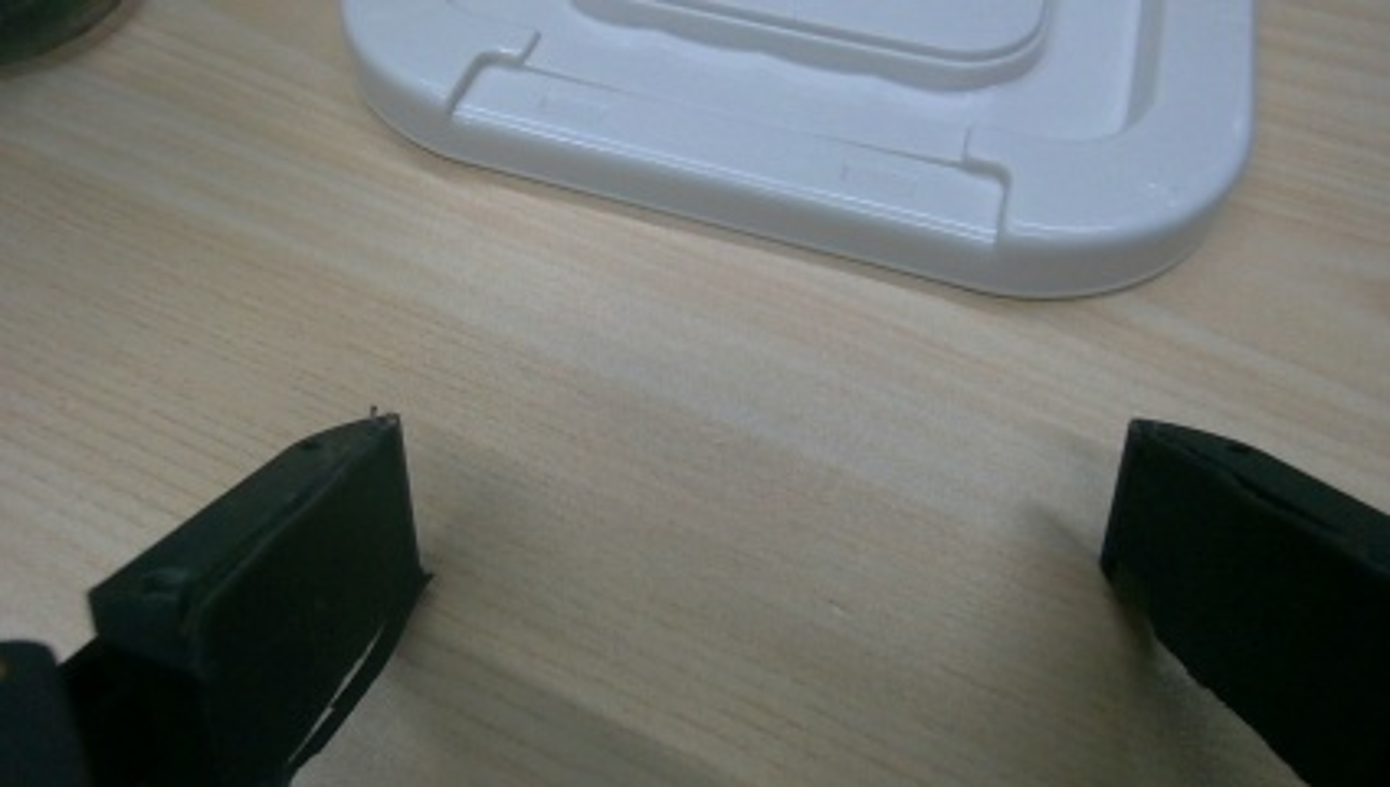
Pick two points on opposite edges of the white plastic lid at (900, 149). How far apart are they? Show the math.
Real span ~ 13.8 cm
Endpoints: (431, 149), (1247, 149)
Apparent span = 1247 - 431 = 816 px
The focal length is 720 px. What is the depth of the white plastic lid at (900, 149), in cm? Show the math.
Distance = focal length * real span / apparent span = 720 * 13.8 / 816 = 12.2 cm
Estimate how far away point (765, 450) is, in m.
0.104
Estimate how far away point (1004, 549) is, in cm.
9.7
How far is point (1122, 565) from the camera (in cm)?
9.0
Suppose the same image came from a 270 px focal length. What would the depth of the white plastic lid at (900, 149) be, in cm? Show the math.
Distance = focal length * real span / apparent span = 270 * 13.8 / 816 = 4.6 cm
